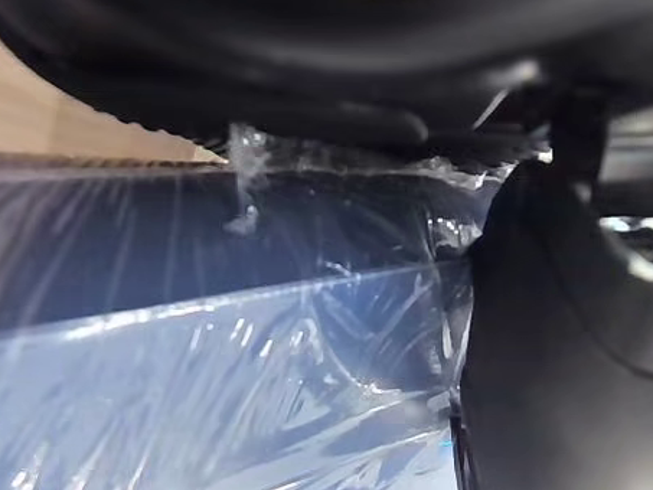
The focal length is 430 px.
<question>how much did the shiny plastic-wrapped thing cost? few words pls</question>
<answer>Can't tell from the photo.</answer>
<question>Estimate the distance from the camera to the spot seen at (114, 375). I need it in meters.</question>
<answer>0.060 m</answer>
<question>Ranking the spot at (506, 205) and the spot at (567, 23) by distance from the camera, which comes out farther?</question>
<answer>the spot at (506, 205)</answer>
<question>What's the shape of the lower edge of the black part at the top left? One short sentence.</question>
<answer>It's curved and rounded.</answer>
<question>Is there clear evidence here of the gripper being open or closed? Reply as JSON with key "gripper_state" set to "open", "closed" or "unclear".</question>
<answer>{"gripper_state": "unclear"}</answer>
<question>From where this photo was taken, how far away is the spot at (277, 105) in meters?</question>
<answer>0.061 m</answer>
